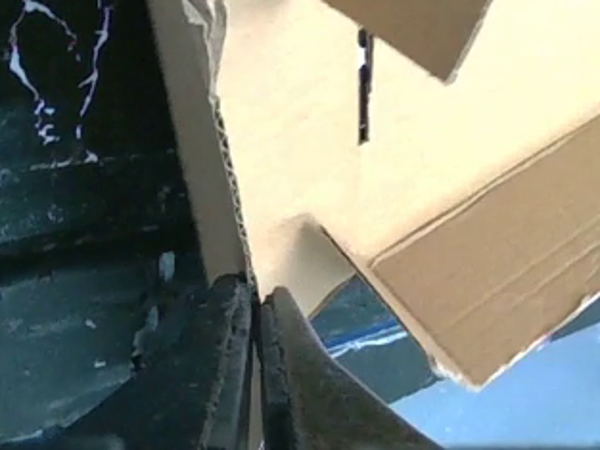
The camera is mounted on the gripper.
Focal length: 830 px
viewer distance to the point at [518, 196]:
0.301 m
the point at [250, 169] depth from viewpoint:
0.231 m
viewer distance to the point at [478, 64]:
0.268 m
3D dist the point at [324, 48] to the point at [250, 169]:
0.039 m
